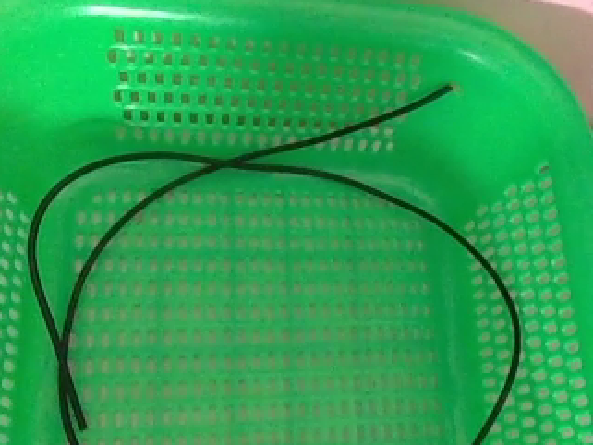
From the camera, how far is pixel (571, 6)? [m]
around 0.329 m
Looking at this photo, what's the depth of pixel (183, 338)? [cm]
around 33.7 cm
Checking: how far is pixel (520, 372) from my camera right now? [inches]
around 12.2 in
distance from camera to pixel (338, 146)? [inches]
around 14.3 in
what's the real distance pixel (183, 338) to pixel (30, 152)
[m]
around 0.103 m
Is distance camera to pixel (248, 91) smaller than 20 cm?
no
